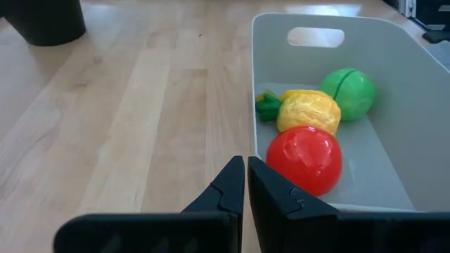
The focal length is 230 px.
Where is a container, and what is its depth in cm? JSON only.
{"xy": [394, 143], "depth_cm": 20.1}
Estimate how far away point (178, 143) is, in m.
0.213
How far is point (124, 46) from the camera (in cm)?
32.9
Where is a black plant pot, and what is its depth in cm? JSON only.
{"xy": [47, 21], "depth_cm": 29.6}
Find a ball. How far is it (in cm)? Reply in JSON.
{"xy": [304, 155], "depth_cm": 15.2}
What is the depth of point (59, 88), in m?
0.262
